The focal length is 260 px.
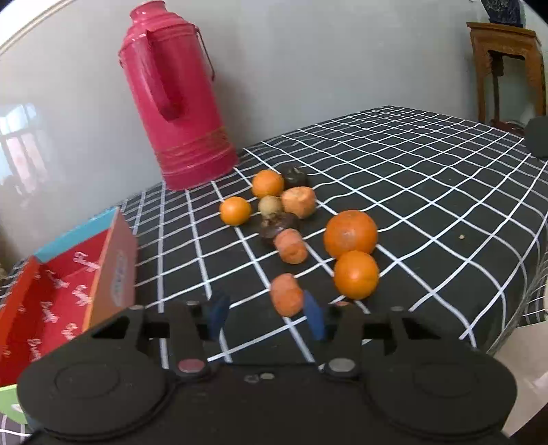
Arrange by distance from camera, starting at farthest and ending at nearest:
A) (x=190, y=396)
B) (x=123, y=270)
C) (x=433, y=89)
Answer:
1. (x=433, y=89)
2. (x=123, y=270)
3. (x=190, y=396)

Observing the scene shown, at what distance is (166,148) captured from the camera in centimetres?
40.2

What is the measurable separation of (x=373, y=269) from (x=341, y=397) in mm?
120

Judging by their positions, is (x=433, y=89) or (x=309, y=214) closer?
(x=309, y=214)

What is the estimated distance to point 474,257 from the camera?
157 millimetres

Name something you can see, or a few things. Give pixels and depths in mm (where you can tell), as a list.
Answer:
- wooden stand (481, 47)
- black checked tablecloth (428, 191): 249 mm
- tall red thermos (174, 99): 351 mm
- red-lined box (65, 291): 262 mm

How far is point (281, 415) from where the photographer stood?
0.04 meters

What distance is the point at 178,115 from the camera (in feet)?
1.21

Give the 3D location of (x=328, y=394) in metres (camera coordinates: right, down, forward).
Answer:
(0.014, 0.038, 0.050)

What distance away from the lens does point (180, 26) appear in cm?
30.5

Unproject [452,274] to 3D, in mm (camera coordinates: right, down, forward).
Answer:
(138, 33, 154)

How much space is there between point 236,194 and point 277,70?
378 mm

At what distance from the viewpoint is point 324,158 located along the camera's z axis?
0.40 meters

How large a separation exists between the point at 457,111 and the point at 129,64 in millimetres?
1166

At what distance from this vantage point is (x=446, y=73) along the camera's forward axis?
68.2cm

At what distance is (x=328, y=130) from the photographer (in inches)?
20.98

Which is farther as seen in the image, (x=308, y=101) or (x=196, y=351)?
(x=308, y=101)

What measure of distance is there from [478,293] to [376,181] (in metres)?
0.20
